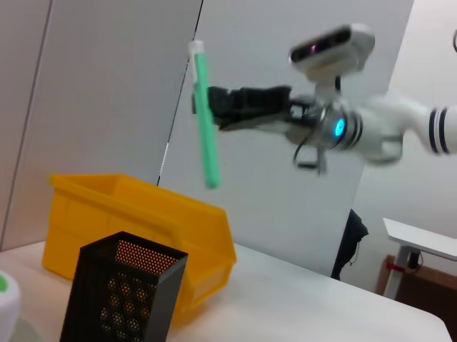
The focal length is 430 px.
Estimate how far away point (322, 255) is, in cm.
85.6
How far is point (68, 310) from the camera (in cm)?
35.2
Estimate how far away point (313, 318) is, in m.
0.611
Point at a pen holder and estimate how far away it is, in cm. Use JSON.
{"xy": [121, 292], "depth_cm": 34.6}
